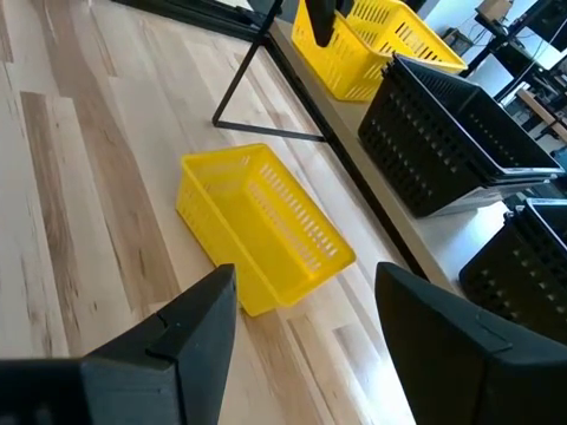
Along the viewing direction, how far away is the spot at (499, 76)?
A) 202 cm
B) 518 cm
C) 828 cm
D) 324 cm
D) 324 cm
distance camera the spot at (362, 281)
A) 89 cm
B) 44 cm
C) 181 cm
B) 44 cm
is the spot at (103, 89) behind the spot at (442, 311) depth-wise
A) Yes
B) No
A) Yes
